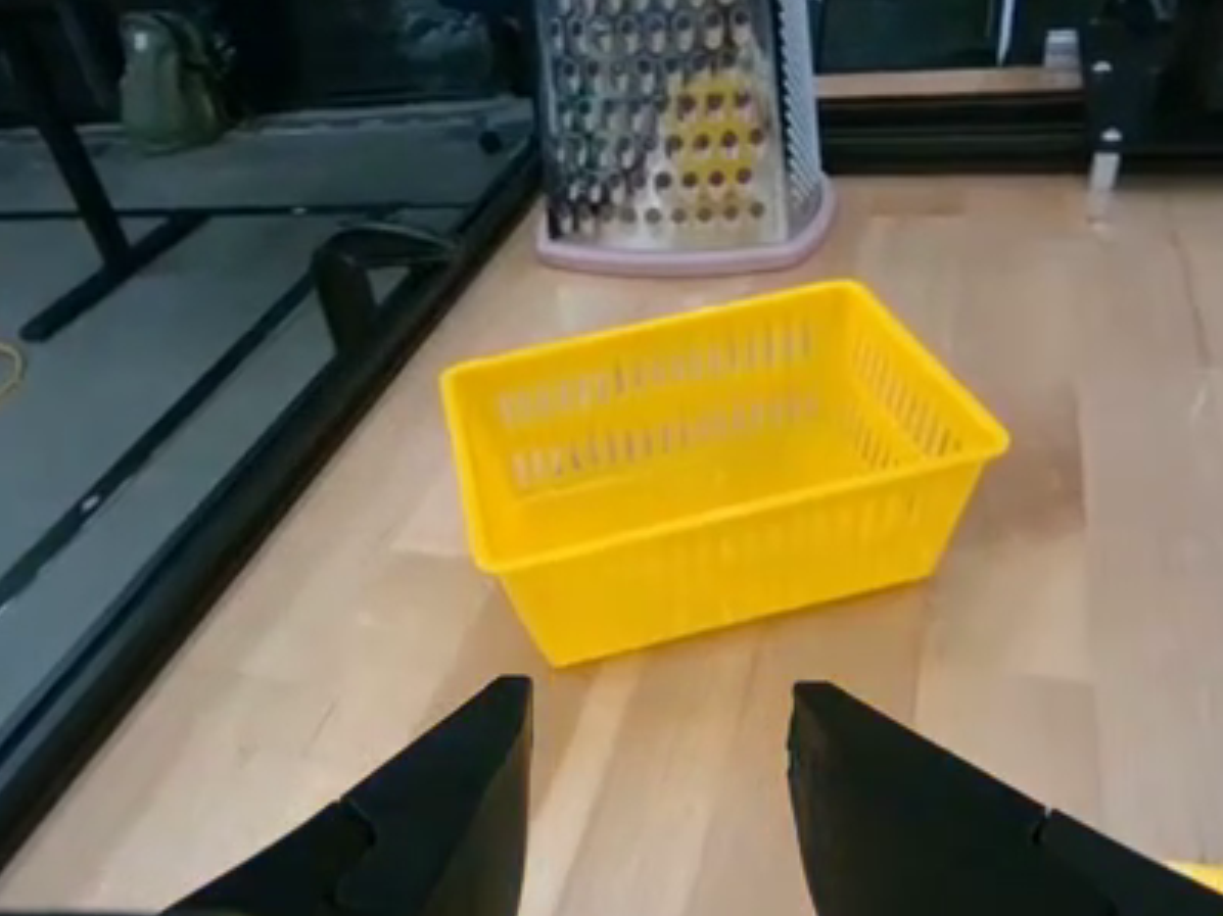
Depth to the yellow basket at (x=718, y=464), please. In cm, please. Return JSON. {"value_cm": 37.4}
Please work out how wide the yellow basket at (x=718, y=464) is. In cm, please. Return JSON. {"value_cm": 15.2}
